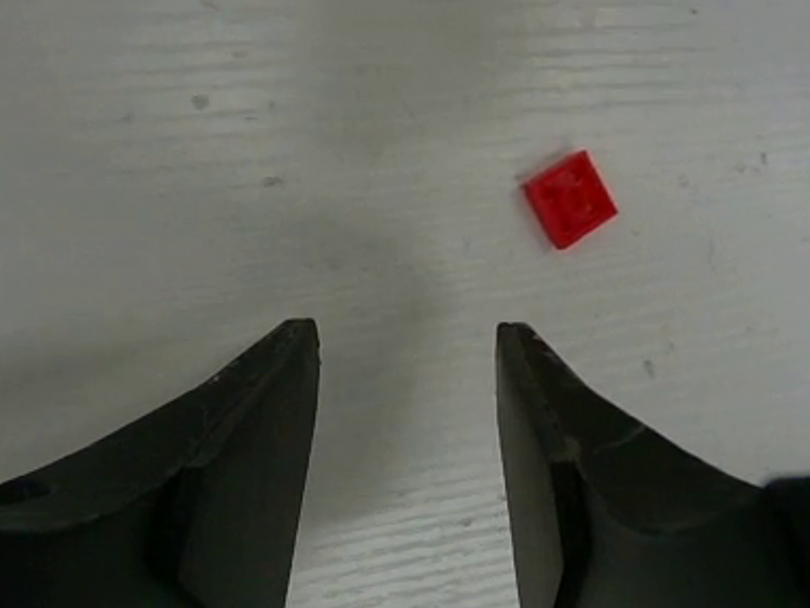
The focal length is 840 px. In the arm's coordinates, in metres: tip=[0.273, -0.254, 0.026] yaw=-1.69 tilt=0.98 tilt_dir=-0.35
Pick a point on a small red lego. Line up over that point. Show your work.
Small red lego: pixel (570, 203)
Going straight down, the gripper lands at: (389, 334)
Gap right in the image ≈ 0.040 m
Gap up in the image ≈ 0.027 m
Image right, in the arm's axes = (cos(yaw), sin(yaw)) = (cos(-1.69), sin(-1.69)) = (-0.119, -0.993)
Image up, in the arm's axes = (-sin(yaw), cos(yaw)) = (0.993, -0.119)
Move = gap right * image right + gap up * image up = 0.040 * (-0.119, -0.993) + 0.027 * (0.993, -0.119) = (0.022, -0.043) m
New position = tip + move = (0.273, -0.254) + (0.022, -0.043) = (0.295, -0.297) m
Distance to move = sqrt(0.022^2 + (-0.043)^2) = 0.048 m
Lined up already (within 0.02 m)? 0.048 >= 0.02, so no
